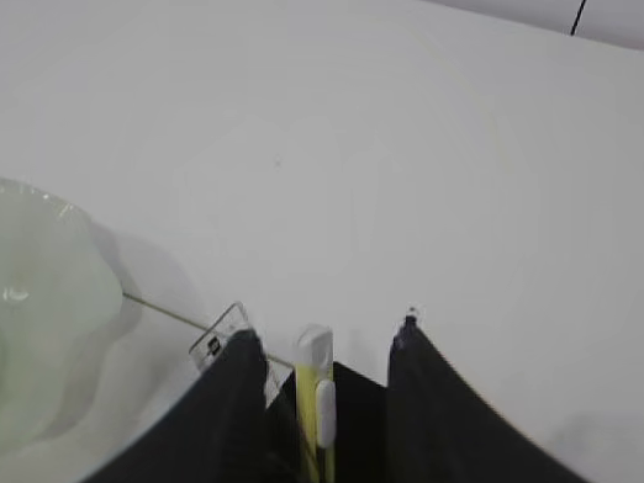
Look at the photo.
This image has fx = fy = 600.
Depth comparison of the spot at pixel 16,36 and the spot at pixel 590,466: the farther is the spot at pixel 16,36.
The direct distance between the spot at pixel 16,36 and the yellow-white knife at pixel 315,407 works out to 22 inches.
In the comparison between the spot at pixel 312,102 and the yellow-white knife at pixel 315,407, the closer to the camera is the yellow-white knife at pixel 315,407.
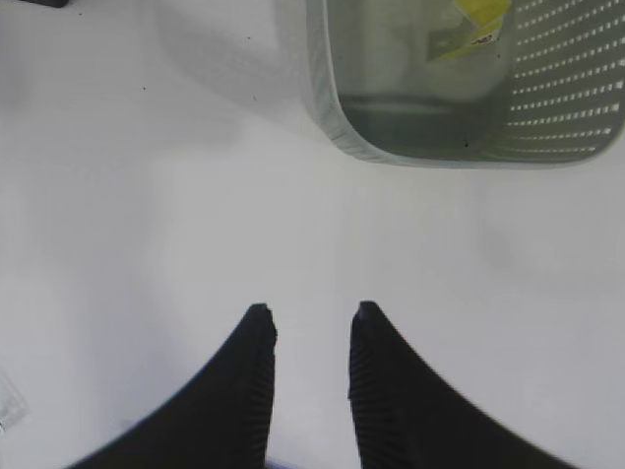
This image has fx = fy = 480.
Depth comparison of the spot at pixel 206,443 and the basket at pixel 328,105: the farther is the basket at pixel 328,105.
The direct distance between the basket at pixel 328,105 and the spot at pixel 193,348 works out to 6 inches.
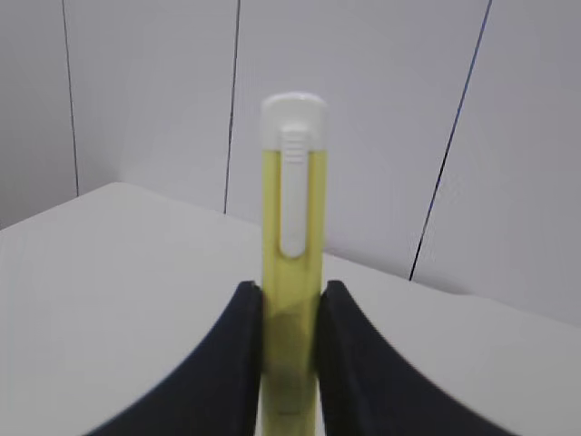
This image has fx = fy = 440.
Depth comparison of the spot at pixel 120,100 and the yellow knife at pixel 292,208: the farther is the spot at pixel 120,100.
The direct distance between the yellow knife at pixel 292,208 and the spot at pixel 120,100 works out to 38 inches.
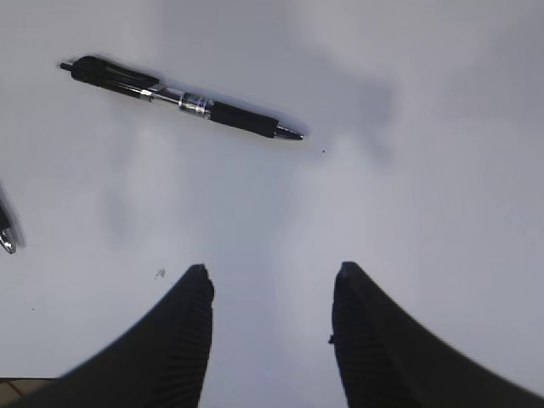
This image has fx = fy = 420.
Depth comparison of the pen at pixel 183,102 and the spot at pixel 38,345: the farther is the spot at pixel 38,345.
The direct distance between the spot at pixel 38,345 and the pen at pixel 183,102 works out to 8 inches.
